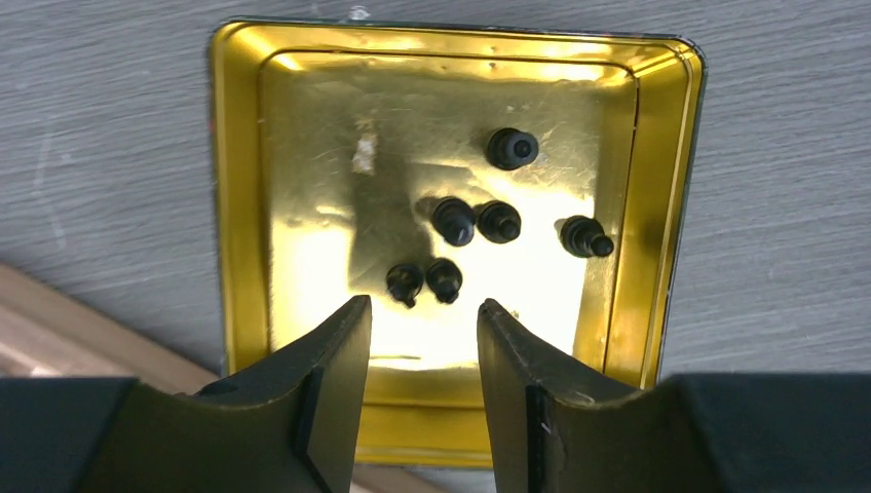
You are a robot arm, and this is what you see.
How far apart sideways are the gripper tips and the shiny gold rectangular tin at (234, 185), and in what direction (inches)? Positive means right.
-2.9

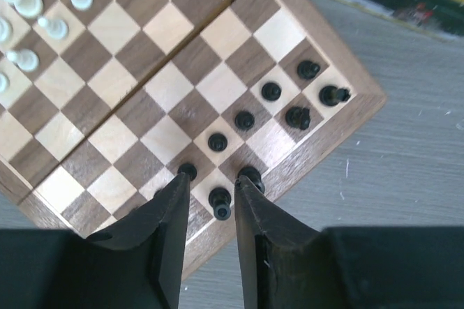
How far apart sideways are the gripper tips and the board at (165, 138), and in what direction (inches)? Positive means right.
-1.5

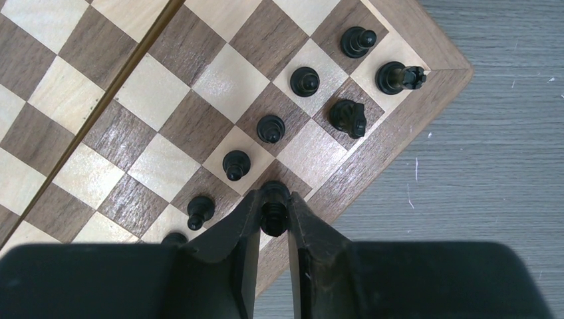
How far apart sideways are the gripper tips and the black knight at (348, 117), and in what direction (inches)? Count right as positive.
+1.5

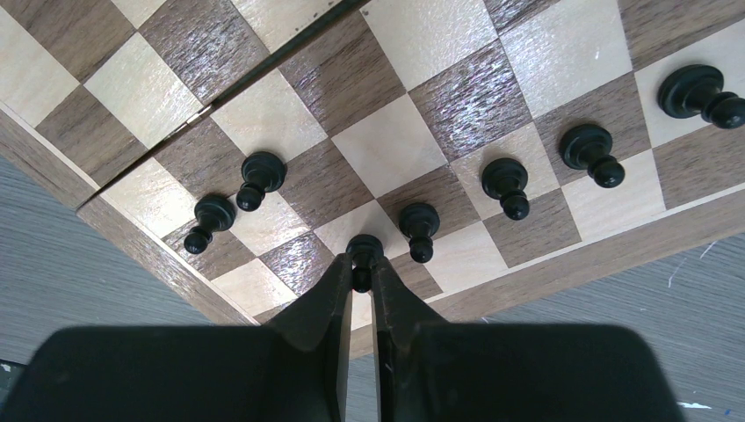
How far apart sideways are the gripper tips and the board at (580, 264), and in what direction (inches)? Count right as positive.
+3.7

